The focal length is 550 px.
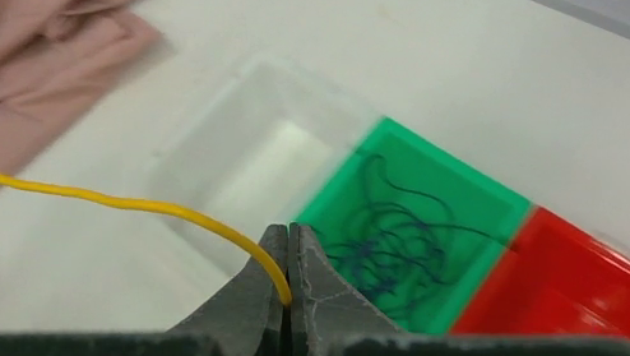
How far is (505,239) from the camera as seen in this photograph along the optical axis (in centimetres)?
35.4

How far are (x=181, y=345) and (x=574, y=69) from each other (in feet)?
1.777

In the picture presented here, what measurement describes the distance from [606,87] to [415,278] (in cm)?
25.0

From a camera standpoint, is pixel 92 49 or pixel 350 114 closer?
pixel 350 114

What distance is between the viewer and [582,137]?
1.550 ft

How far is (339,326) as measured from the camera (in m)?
0.080

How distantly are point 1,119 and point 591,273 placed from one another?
1.658 ft

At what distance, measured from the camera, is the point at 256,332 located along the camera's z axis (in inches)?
3.03

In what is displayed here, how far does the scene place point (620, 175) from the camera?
0.454m

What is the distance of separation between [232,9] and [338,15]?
11.3 centimetres

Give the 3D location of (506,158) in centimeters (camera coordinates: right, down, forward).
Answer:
(16.1, -1.6, 46.9)

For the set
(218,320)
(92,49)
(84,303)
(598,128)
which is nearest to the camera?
(218,320)

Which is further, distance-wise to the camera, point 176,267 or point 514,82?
point 514,82

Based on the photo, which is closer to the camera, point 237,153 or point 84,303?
point 84,303

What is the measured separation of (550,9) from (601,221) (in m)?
0.224

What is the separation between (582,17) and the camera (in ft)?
1.758

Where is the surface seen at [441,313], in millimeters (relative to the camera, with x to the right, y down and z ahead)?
(76, 82, 337)

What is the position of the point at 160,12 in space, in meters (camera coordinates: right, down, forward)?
(-0.168, -0.179, 0.586)

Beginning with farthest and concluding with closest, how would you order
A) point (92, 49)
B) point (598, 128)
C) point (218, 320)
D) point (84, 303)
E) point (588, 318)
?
point (92, 49), point (598, 128), point (84, 303), point (588, 318), point (218, 320)

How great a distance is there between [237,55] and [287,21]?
0.064 metres

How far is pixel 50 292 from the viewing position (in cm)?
44.9

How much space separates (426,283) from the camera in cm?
41.9

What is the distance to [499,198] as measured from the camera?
0.369 m
